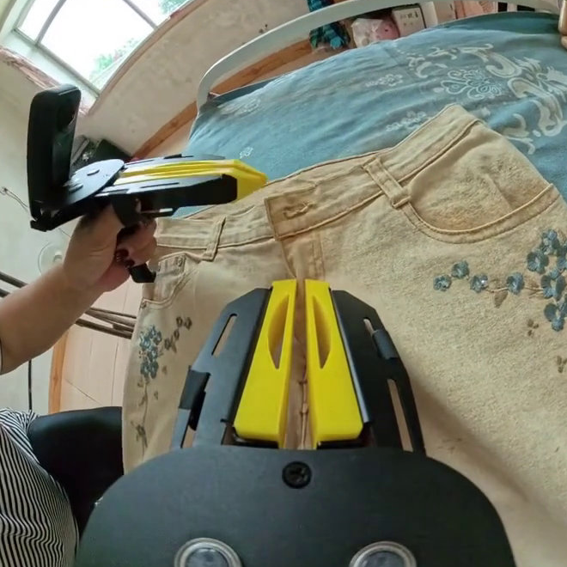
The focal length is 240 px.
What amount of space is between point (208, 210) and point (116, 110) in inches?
132.43

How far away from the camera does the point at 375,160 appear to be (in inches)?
8.72

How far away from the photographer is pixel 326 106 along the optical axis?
313mm

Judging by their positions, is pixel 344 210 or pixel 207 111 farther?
pixel 207 111

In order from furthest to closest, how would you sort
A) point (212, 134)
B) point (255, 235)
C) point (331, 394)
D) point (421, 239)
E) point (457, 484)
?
point (212, 134) → point (255, 235) → point (421, 239) → point (331, 394) → point (457, 484)

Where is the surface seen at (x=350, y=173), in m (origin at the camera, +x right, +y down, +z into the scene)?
(0.068, -0.115, 0.233)

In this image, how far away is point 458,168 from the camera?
168 millimetres

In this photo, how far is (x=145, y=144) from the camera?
104.77 inches

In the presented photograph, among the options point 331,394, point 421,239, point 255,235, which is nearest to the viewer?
point 331,394

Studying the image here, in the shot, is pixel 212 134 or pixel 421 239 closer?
pixel 421 239

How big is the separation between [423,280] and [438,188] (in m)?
0.088

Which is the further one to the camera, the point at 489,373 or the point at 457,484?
the point at 489,373

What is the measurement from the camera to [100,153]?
7.928ft

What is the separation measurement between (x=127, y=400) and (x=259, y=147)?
0.425 m

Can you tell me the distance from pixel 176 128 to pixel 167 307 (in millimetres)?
3189

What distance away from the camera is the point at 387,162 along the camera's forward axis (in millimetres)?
212

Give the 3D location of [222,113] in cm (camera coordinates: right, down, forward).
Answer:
(-14.4, -38.3, 46.3)

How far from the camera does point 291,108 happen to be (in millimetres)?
352

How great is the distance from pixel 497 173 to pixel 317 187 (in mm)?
181

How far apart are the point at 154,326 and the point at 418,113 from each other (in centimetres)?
43.7

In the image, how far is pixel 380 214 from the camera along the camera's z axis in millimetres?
200

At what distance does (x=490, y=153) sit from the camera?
148 millimetres

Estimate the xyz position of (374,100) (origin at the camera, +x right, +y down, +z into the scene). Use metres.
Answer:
(0.123, -0.259, 0.270)
